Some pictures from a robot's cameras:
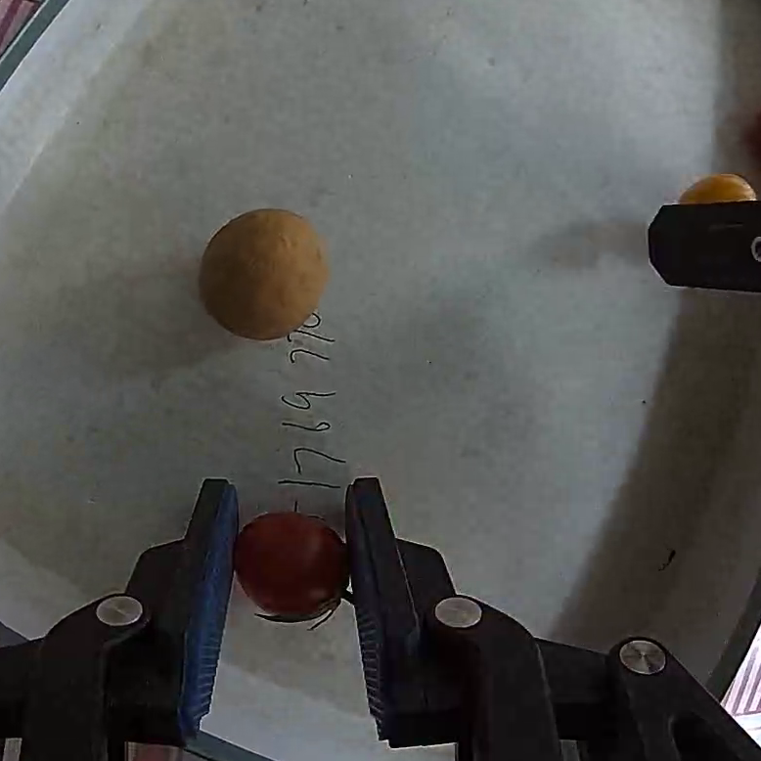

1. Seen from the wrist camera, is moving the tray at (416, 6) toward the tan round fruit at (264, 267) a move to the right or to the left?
left
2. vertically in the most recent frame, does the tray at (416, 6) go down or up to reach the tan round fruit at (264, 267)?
down
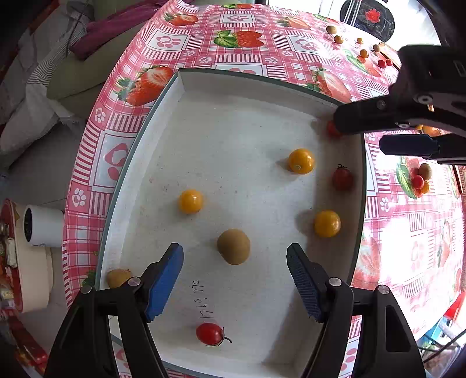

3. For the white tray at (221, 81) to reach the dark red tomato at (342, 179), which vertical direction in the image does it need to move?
down
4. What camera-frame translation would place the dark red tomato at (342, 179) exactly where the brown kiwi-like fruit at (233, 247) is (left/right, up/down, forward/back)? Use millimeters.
left 104, down 57, back 12
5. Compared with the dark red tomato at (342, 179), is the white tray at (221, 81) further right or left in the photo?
left
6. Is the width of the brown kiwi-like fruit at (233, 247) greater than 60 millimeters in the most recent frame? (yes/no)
No
